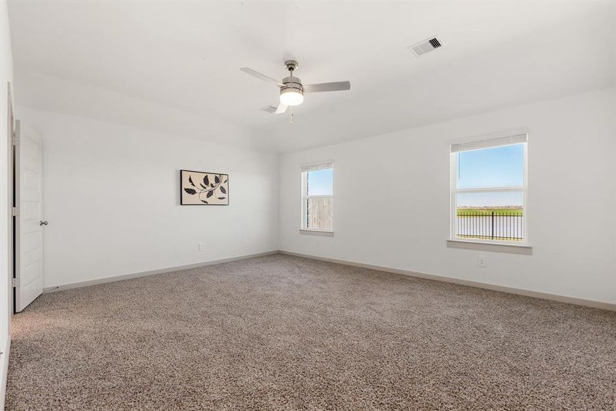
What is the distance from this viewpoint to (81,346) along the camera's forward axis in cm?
227

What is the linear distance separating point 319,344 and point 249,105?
3.40m

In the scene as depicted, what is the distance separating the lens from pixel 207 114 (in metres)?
4.55

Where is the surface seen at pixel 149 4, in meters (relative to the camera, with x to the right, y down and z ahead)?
(-1.20, -1.53, 2.17)

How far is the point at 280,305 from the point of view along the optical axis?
10.5ft

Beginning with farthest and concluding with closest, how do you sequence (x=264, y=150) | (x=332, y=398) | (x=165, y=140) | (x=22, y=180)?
(x=264, y=150) → (x=165, y=140) → (x=22, y=180) → (x=332, y=398)

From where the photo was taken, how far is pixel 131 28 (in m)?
2.44

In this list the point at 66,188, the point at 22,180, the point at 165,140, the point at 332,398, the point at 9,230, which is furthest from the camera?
the point at 165,140

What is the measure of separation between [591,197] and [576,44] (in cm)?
163

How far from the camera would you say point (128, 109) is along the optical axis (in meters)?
4.05

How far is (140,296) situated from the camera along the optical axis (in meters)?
3.53

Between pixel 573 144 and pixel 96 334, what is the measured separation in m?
5.24

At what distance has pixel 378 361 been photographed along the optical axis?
204 cm

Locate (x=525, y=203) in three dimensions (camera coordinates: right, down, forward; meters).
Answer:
(2.75, -0.03, 3.61)

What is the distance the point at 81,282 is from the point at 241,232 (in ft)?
8.78

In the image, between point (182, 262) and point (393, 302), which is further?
point (182, 262)

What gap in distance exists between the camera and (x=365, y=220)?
16.9 ft

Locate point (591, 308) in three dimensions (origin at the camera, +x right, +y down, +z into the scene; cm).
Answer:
(306, 111, 310)

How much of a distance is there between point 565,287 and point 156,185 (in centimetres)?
578

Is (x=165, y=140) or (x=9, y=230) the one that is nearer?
(x=9, y=230)

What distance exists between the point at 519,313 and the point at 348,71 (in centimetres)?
315

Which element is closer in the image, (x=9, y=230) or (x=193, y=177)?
(x=9, y=230)

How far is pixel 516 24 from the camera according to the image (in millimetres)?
2395
